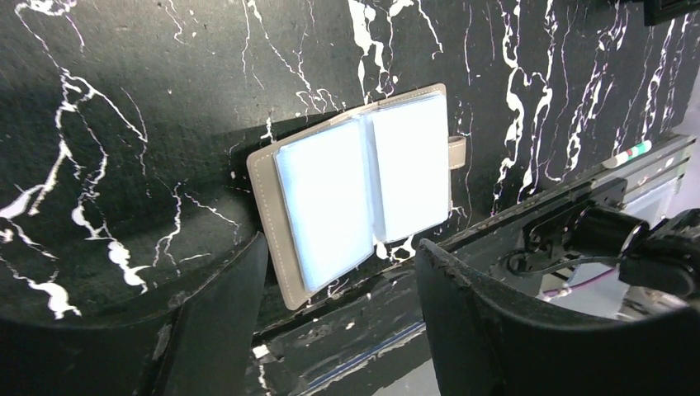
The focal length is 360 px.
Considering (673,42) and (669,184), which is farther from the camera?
(669,184)

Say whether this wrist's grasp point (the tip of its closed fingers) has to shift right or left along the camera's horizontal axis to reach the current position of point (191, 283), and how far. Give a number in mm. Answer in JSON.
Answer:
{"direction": "left", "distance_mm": 38}

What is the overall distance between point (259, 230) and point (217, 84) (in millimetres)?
88

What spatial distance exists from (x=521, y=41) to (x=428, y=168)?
136 mm

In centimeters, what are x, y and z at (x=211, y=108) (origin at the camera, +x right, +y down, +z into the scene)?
(-6.8, -4.8, 18.3)

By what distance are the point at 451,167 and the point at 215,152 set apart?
16.9 centimetres

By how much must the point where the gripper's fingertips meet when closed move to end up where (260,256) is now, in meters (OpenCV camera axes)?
(-0.031, 0.004, -0.006)

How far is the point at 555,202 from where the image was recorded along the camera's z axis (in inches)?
15.43

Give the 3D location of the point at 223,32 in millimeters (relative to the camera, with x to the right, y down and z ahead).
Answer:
(-59, -83, 173)

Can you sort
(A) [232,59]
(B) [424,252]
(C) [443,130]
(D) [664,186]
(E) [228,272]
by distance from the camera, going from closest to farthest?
(E) [228,272] < (B) [424,252] < (A) [232,59] < (C) [443,130] < (D) [664,186]

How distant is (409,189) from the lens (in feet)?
0.821

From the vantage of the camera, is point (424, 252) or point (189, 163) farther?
point (189, 163)

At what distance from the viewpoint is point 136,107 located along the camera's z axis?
0.165m

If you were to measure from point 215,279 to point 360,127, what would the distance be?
0.474ft

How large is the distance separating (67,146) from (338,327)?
0.217 meters

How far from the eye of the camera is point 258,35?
0.598ft

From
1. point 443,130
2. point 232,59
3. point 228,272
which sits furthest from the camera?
point 443,130

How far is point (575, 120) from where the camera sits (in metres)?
0.361

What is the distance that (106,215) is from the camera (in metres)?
0.174

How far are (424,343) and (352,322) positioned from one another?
0.102m

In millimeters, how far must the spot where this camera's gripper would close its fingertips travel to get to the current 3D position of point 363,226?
92

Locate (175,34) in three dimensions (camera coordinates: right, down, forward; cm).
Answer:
(-7.8, -7.8, 16.4)

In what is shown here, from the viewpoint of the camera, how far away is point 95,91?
0.510ft

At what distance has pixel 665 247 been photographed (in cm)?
32.8

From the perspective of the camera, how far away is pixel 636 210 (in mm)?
523

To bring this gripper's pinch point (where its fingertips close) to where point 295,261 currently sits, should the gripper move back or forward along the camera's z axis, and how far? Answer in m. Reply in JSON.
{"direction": "forward", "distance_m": 0.067}
